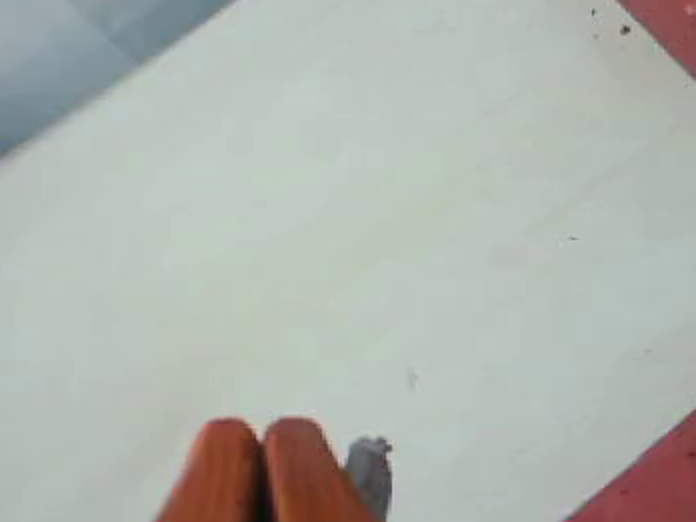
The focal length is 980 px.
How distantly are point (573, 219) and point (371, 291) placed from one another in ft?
0.25

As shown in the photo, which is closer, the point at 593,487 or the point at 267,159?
the point at 593,487

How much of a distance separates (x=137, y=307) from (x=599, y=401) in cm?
19.5

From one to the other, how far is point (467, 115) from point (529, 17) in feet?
0.15

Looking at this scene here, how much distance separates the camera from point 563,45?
1.233 feet

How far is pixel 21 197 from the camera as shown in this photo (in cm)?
48.3

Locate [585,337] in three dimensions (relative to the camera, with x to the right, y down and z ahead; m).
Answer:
(0.075, 0.024, 0.324)

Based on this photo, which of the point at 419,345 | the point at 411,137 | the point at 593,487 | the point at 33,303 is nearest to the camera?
the point at 593,487

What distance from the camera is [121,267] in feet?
1.41

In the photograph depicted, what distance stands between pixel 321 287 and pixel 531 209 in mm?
83

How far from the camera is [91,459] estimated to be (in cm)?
38.6

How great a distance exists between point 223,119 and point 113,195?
6.4 centimetres

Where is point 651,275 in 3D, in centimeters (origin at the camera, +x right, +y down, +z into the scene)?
(9.5, 0.4, 32.4)

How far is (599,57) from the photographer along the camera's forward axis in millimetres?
367

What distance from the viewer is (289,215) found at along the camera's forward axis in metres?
0.40

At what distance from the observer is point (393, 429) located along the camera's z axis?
0.34 m

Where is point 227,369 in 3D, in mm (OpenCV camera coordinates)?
(-47, 42, 378)

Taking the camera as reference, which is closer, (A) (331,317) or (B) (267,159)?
(A) (331,317)

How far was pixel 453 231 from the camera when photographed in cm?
36.2

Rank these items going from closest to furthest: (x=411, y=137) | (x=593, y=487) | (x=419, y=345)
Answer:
(x=593, y=487)
(x=419, y=345)
(x=411, y=137)

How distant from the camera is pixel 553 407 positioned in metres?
0.32

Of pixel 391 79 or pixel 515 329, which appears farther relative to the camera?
pixel 391 79

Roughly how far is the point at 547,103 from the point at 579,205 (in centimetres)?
4.5
